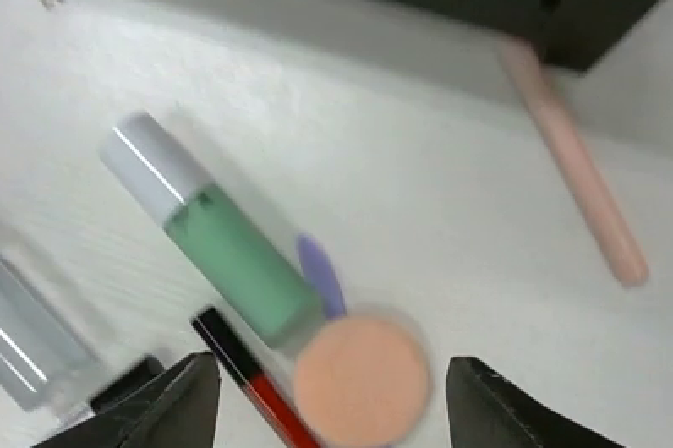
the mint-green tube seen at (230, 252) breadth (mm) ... 29
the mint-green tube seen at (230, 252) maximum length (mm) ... 68
